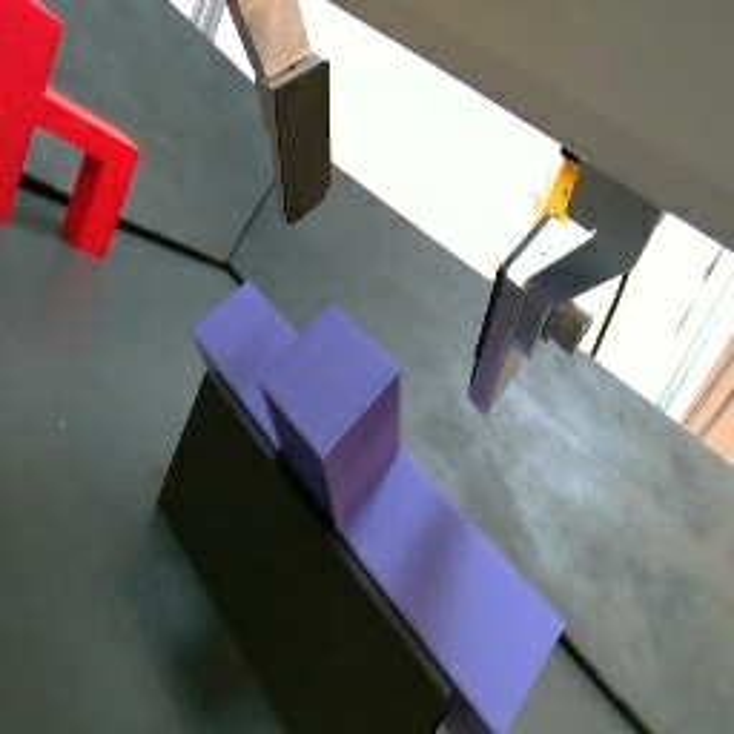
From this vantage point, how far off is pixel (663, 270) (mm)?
Roughly 466 mm.
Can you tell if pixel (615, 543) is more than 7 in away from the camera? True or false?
True.
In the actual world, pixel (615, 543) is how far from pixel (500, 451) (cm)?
Roughly 9.8 cm.
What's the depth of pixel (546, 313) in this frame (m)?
Roughly 0.102 m.
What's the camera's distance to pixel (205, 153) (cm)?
Roughly 49.0 cm.
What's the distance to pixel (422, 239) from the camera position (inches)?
Roughly 20.5 in.
